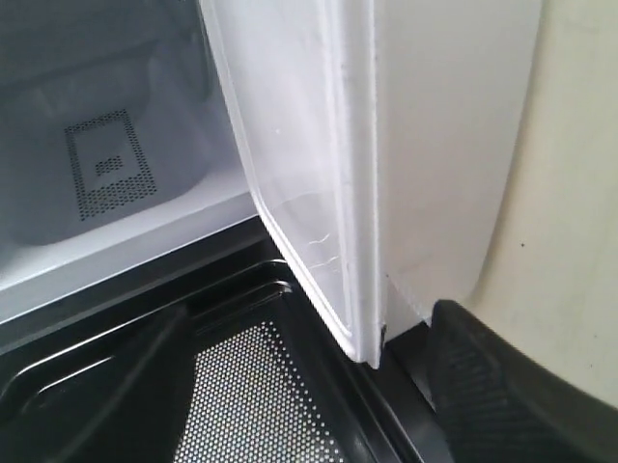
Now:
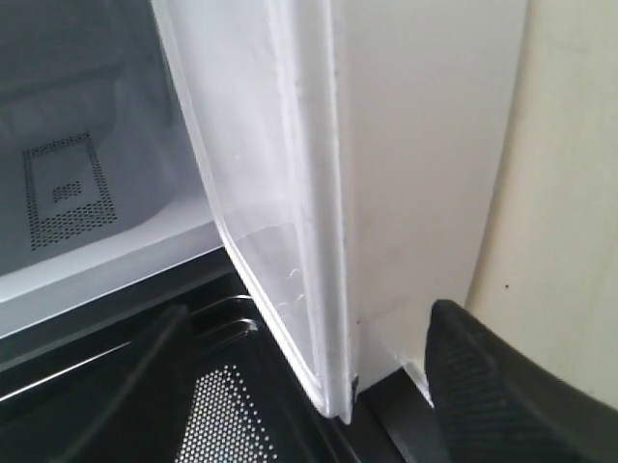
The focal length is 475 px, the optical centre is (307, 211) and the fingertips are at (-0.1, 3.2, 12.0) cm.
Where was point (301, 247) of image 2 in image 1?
[338, 209]
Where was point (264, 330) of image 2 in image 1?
[298, 290]
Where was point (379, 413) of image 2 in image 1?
[403, 361]
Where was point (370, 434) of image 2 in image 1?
[395, 379]
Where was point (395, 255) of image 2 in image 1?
[421, 216]
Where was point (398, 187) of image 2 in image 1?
[425, 155]
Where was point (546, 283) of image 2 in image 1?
[558, 240]
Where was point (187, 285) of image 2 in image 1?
[225, 251]
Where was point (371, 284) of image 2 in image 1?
[399, 242]
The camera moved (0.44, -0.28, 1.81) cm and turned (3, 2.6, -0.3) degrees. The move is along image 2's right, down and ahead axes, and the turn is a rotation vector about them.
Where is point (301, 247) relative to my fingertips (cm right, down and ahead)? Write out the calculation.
In image 1: (338, 209)
Lens distortion: small
Corrected for the turn = (338, 209) rotated by (-3, -2.6, 0.3) degrees = (316, 234)
Parallax in x = 316 - 301 = 15 px
Pixels from centre = 316 - 307 = 9 px
Depth = (focal length * move right - pixels from centre * move ahead) / parallax = (475 * 0.44 - 9 * 1.81) / 15 = (209 - 16.29) / 15 = 192.71 / 15 = 12.8 cm
Right of the camera = (x - centre x) * depth / focal length = (301 - 307) * 12.8 / 475 = -0.2 cm
Down from the camera = (y - centre y) * depth / focal length = (247 - 211) * 12.8 / 475 = 1.0 cm
Offset = (right, down, depth) - fingertips = (-0.2, 1.0, 12.8) - (-0.1, 3.2, 12.0) = (-0.1, -2.2, 0.8) cm
If I closed now, would that point be between the fingertips? no
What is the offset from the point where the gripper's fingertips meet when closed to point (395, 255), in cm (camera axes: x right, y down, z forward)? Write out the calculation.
In image 1: (421, 216)
Lens distortion: small
Corrected for the turn = (421, 216) rotated by (-3, -2.6, 0.3) degrees = (399, 241)
Parallax in y = 241 - 255 = -14 px
Pixels from centre = 241 - 211 = 30 px
Depth = (focal length * move down - pixels from centre * move ahead) / parallax = (475 * (-0.28) - 30 * 1.81) / (-14) = (-133 - 54.3) / (-14) = -187.3 / (-14) = 13.4 cm
Right of the camera = (x - centre x) * depth / focal length = (395 - 307) * 13.4 / 475 = 2.5 cm
Down from the camera = (y - centre y) * depth / focal length = (255 - 211) * 13.4 / 475 = 1.2 cm
Offset = (right, down, depth) - fingertips = (2.5, 1.2, 13.4) - (-0.1, 3.2, 12.0) = (2.6, -2.0, 1.4) cm
If I closed now, would that point be between the fingertips? no
